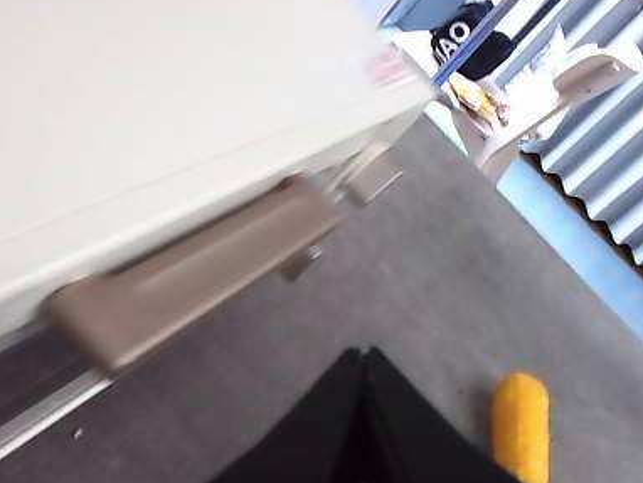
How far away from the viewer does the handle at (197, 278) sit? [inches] Approx. 9.3in
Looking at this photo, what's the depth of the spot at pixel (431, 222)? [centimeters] Approx. 77.7cm
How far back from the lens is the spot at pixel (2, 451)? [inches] Approx. 13.3in
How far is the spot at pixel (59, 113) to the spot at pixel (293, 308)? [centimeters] Approx. 35.5cm
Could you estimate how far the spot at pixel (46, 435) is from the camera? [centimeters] Approx. 39.1cm
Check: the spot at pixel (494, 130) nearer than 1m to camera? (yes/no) No
